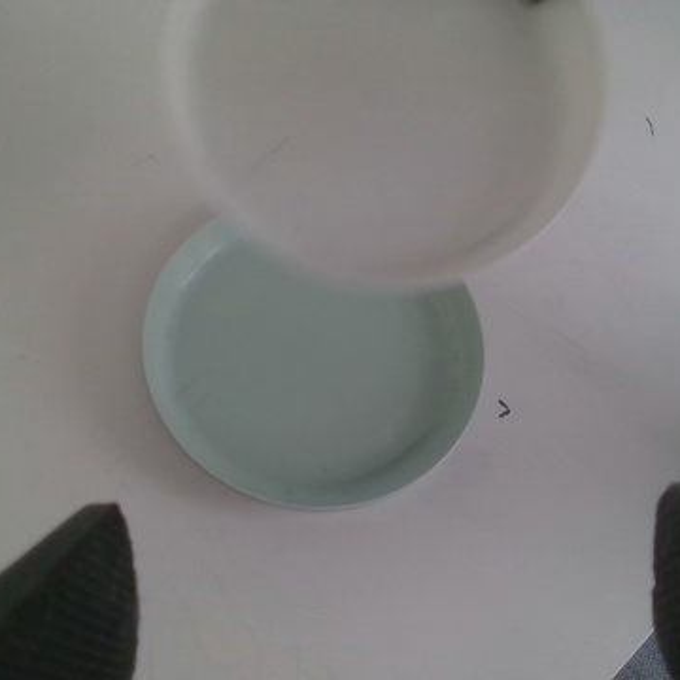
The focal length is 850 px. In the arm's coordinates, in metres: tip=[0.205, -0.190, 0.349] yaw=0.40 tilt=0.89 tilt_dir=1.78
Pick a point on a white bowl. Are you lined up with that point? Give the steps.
White bowl: at (382, 131)
Going straight down, the gripper lands: below the image
Gap right in the image: about 0.038 m
Gap up in the image: about 0.229 m
Image right, in the arm's axes = (cos(yaw), sin(yaw)) = (cos(0.40), sin(0.40)) = (0.921, 0.389)
Image up, in the arm's axes = (-sin(yaw), cos(yaw)) = (-0.389, 0.921)
Move = gap right * image right + gap up * image up = 0.038 * (0.921, 0.389) + 0.229 * (-0.389, 0.921) = (-0.054, 0.226) m
New position = tip + move = (0.205, -0.190) + (-0.054, 0.226) = (0.151, 0.036) m
Length of the move = sqrt((-0.054)^2 + 0.226^2) = 0.232 m
Lined up (within 0.02 m)? 0.232 >= 0.02, so no
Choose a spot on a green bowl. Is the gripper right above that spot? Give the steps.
Green bowl: at (316, 378)
Going straight down, the gripper lands: below the image
Gap right in the image: about 0.034 m
Gap up in the image: about 0.186 m
Image right, in the arm's axes = (cos(yaw), sin(yaw)) = (cos(0.40), sin(0.40)) = (0.921, 0.389)
Image up, in the arm's axes = (-sin(yaw), cos(yaw)) = (-0.389, 0.921)
Move = gap right * image right + gap up * image up = 0.034 * (0.921, 0.389) + 0.186 * (-0.389, 0.921) = (-0.041, 0.185) m
New position = tip + move = (0.205, -0.190) + (-0.041, 0.185) = (0.164, -0.005) m
Length of the move = sqrt((-0.041)^2 + 0.185^2) = 0.189 m
Lined up (within 0.02 m)? 0.189 >= 0.02, so no
